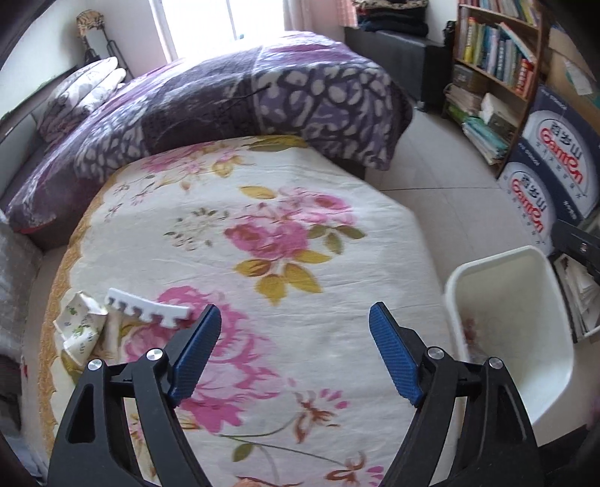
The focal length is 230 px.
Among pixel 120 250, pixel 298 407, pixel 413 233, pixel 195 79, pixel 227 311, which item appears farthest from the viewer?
pixel 195 79

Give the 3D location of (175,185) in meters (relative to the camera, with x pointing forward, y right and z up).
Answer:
(0.313, -0.185, 0.096)

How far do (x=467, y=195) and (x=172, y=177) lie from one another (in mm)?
819

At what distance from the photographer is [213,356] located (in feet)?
0.62

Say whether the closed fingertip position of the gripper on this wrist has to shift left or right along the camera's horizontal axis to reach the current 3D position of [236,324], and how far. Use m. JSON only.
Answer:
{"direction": "left", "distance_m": 0.055}

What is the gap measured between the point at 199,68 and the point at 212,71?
129 millimetres

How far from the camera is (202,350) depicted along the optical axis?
0.280 feet

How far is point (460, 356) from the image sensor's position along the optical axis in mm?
157

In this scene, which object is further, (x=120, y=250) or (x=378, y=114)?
(x=378, y=114)

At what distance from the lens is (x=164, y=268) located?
0.24 meters

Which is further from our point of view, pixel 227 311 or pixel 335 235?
pixel 335 235

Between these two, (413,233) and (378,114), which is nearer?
(413,233)

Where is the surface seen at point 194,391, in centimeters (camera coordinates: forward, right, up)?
(17.0, -9.4, -13.3)

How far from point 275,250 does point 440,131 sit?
3.452 feet

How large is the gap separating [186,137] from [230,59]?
0.34m

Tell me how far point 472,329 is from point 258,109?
1.583ft

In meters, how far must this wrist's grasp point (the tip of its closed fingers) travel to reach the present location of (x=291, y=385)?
0.09

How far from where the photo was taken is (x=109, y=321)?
8.36 inches

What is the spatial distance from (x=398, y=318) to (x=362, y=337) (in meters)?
0.04

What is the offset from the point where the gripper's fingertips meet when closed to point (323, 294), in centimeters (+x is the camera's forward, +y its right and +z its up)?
(8.1, 2.6, -0.8)

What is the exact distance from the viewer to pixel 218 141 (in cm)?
38.5

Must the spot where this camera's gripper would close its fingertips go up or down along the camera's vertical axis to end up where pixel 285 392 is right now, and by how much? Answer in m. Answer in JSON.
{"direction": "down", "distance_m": 0.087}

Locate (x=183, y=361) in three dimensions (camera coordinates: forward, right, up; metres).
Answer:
(0.069, -0.040, -0.041)

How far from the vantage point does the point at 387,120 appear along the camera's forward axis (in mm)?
391

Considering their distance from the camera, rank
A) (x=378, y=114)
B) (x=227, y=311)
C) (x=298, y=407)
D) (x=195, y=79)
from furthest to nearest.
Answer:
(x=195, y=79) > (x=378, y=114) > (x=227, y=311) > (x=298, y=407)

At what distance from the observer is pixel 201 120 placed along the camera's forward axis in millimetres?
385

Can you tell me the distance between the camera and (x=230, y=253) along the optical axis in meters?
0.24
